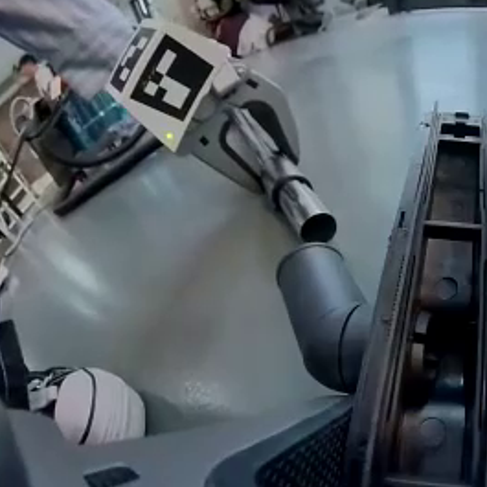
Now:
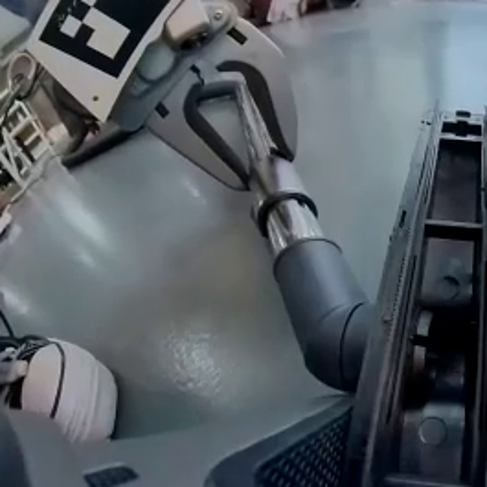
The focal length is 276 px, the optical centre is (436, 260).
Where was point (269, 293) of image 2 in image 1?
[273, 311]
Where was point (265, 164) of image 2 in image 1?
moved
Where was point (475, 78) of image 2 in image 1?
[446, 87]
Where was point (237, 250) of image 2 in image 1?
[235, 268]
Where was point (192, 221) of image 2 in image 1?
[188, 252]
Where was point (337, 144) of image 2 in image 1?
[321, 164]
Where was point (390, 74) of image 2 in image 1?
[364, 92]
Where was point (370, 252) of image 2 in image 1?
[366, 261]
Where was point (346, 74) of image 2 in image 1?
[322, 97]
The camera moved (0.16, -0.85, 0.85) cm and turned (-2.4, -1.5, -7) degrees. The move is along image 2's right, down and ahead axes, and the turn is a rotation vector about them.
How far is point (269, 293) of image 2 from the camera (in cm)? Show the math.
In image 1: (273, 311)
Lens distortion: too large to triangulate
Estimated depth ≈ 17.9 cm
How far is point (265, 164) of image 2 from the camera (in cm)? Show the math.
In image 1: it moved, so can't triangulate
Estimated depth ≈ 18.9 cm
